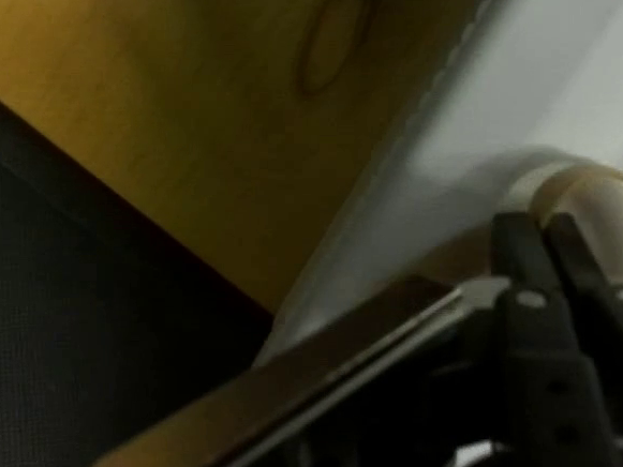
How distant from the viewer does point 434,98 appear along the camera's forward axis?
17.7cm

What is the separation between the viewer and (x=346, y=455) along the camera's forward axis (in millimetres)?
109

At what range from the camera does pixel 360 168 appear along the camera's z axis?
1.171 feet

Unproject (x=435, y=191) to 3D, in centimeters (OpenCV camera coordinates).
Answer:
(2.9, -1.0, 18.3)

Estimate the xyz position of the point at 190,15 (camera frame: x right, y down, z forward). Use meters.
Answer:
(-0.053, -0.098, 0.355)

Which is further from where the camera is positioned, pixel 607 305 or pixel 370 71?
pixel 370 71

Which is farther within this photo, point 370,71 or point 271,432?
point 370,71

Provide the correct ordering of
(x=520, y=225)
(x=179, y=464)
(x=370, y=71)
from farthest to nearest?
(x=370, y=71)
(x=520, y=225)
(x=179, y=464)

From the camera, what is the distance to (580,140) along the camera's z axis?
0.170m

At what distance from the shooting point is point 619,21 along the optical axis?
157mm

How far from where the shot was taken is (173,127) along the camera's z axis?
1.240 ft

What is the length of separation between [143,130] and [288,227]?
0.273 feet

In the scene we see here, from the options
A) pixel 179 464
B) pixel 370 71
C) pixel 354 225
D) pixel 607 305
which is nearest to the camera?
pixel 179 464

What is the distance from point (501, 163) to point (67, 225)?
29.3 cm

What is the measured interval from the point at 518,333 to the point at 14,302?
318 mm

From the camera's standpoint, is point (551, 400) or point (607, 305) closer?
point (551, 400)

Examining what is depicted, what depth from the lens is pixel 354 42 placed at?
337mm

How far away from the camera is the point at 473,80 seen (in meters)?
0.170

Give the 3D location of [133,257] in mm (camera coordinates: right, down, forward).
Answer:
(-89, 12, 415)

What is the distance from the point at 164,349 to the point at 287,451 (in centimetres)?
31.2

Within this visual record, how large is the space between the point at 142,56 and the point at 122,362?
14.4 cm

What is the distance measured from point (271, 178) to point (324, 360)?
10.43 inches

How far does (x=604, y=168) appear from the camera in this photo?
168mm
